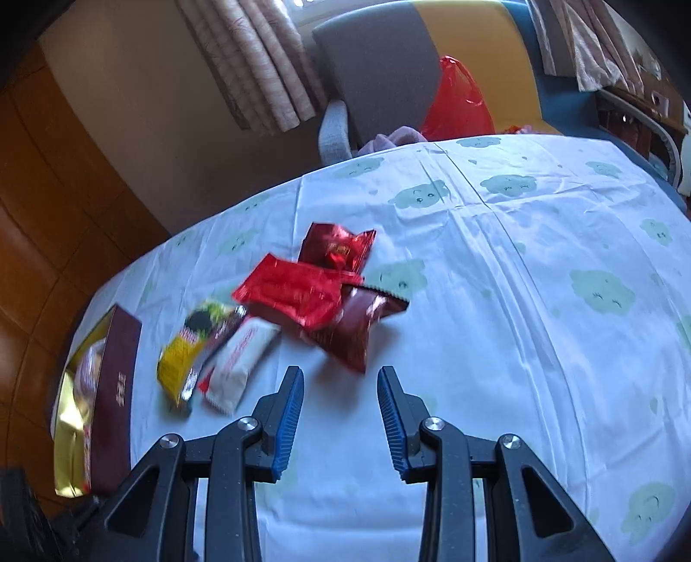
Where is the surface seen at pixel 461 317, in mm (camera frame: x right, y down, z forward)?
(84, 11, 170)

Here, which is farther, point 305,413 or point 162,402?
point 162,402

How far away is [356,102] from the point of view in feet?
2.385

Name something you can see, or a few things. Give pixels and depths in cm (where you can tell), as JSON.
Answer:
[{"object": "red plastic bag", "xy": [457, 100], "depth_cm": 40.4}, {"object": "cloud-print tablecloth", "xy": [539, 268], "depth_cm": 16.4}, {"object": "grey chair", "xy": [375, 69]}]

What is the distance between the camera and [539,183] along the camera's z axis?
0.690ft

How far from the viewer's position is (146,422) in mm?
210

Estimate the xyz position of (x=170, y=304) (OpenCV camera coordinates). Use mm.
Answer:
(-235, 4, 315)

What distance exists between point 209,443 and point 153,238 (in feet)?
6.382

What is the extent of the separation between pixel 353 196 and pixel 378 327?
179mm

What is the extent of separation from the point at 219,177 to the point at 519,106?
1.502 metres

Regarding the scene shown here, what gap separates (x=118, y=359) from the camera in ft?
0.804

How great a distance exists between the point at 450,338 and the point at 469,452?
112 millimetres

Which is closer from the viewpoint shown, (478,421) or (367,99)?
(478,421)

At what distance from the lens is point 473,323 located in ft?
0.538

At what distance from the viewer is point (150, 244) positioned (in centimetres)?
144.5

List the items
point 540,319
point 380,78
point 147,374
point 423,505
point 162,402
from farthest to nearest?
point 380,78, point 147,374, point 162,402, point 540,319, point 423,505

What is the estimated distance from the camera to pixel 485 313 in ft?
0.539

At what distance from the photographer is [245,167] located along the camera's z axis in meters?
1.232
